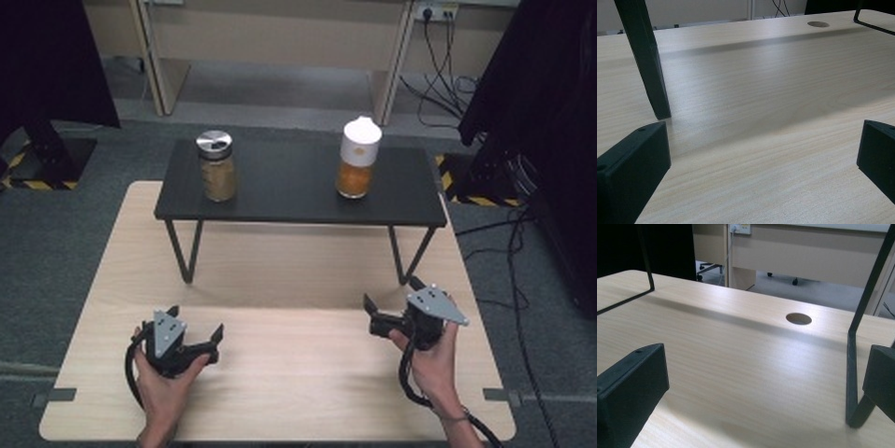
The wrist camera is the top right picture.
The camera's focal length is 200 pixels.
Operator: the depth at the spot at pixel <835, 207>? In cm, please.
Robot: about 17.7cm
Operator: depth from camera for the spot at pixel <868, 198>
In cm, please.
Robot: about 18.5cm
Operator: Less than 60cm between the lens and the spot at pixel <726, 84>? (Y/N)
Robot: Y
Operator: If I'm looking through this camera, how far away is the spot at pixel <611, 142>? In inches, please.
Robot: about 9.2in
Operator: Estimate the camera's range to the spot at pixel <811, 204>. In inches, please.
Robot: about 7.1in
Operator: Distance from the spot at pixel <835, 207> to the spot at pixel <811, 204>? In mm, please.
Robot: about 20mm
